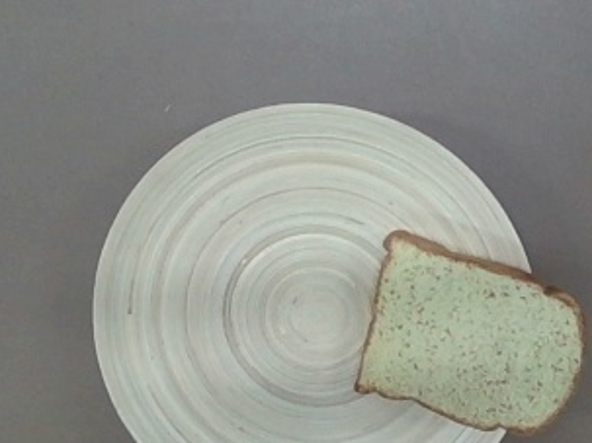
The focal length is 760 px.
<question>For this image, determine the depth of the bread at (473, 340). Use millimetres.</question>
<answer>Relative to the camera, the bread at (473, 340) sits at a depth of 497 millimetres.</answer>
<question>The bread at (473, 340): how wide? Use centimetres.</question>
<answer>The physical width of the bread at (473, 340) comes out to 14.0 centimetres.</answer>
